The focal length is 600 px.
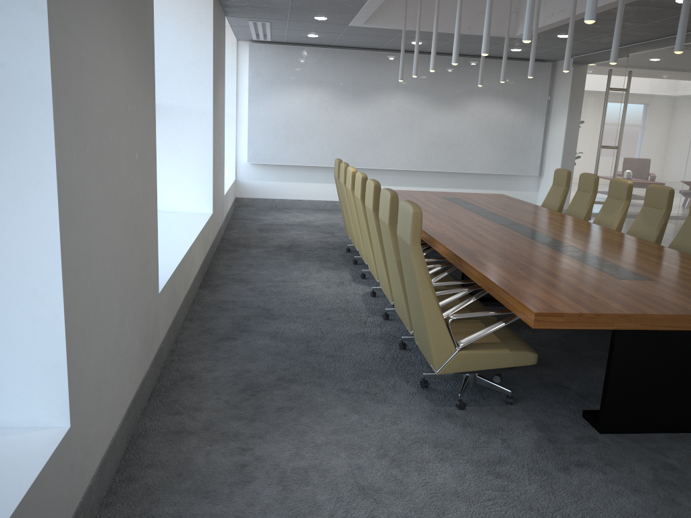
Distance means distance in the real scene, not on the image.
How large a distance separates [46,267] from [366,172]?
1140 cm

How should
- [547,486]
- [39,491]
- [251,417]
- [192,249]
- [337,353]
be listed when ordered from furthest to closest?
[192,249] > [337,353] > [251,417] > [547,486] > [39,491]

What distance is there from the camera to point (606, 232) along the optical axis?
6551 millimetres

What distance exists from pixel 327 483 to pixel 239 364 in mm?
1721

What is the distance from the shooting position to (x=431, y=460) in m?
3.53

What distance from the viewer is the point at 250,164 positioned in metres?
13.1

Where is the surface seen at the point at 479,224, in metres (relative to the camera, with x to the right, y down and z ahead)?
(1.48, -0.38, 6.61)

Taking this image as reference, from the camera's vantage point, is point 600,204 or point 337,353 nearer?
point 337,353

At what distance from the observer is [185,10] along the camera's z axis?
771 centimetres

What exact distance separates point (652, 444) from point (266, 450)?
8.06 feet

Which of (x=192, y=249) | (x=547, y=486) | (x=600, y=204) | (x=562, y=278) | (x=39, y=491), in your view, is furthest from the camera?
(x=600, y=204)

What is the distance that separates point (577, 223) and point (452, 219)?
60.5 inches

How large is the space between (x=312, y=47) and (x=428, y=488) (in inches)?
431

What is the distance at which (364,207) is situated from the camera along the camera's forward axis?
6.29m

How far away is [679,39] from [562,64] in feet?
28.3

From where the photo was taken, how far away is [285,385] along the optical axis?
14.5ft

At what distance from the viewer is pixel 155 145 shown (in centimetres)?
419

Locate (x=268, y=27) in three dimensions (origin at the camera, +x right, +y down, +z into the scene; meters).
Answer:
(-1.36, -4.07, 10.50)

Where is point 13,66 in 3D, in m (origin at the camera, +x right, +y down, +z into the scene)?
(-1.22, -0.71, 2.19)

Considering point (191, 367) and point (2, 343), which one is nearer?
point (2, 343)

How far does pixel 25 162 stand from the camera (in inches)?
89.4

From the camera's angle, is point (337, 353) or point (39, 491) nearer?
point (39, 491)

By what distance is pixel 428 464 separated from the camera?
11.4ft
